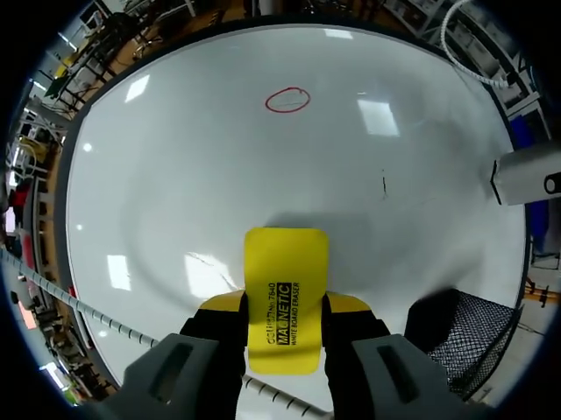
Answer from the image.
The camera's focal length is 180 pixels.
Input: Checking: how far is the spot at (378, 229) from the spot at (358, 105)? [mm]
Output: Somewhere around 111 mm.
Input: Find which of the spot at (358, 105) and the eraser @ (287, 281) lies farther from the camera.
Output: Probably the spot at (358, 105).
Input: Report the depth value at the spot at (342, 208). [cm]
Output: About 13.0 cm from the camera.
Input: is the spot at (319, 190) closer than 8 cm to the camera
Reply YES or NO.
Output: NO.
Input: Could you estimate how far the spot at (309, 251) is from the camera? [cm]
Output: Maybe 9.8 cm.
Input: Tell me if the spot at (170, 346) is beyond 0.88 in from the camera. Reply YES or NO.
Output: YES.
